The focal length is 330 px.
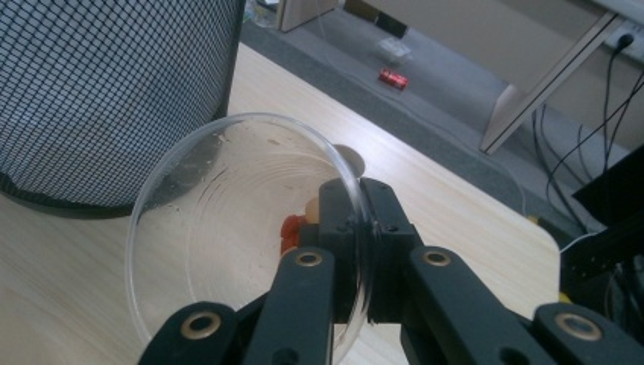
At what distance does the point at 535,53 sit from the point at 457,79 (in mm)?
669

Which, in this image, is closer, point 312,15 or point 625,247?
point 625,247

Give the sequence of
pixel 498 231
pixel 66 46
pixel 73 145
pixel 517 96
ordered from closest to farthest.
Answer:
pixel 66 46 → pixel 73 145 → pixel 498 231 → pixel 517 96

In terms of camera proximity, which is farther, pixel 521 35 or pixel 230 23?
pixel 521 35

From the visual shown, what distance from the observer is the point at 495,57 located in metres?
1.278

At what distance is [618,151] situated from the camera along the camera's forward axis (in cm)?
131.0

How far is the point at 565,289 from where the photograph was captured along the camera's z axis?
117.0cm

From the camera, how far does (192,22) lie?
0.169m

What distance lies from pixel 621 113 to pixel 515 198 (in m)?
0.462

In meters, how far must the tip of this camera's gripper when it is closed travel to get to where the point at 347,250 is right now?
0.035

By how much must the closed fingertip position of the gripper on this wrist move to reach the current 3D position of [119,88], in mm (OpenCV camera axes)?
(-112, -54, 55)

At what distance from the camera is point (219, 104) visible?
0.247 m

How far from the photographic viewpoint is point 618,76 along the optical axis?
1.126m

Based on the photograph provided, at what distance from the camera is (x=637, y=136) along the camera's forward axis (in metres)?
1.210

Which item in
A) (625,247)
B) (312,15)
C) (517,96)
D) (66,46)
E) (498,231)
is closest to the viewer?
(66,46)

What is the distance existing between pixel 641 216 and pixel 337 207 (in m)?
1.401

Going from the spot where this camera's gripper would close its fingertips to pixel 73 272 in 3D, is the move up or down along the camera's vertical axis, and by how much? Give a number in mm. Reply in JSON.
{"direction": "down", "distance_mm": 55}

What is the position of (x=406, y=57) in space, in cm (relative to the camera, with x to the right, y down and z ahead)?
(46.9, -69.1, 181.9)

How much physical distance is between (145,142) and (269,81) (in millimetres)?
223

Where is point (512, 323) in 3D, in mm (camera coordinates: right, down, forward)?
(30, 22, 52)

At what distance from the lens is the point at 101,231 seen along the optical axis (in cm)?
24.4

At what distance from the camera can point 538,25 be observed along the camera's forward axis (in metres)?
1.148

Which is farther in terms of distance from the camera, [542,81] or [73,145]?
[542,81]

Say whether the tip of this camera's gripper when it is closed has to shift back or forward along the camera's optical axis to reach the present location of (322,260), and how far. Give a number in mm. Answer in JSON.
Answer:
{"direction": "back", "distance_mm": 41}

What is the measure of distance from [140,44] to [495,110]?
1.870 metres

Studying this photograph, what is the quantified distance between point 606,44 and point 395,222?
1.453m

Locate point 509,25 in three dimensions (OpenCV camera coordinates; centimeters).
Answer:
(68.3, -57.0, 118.9)
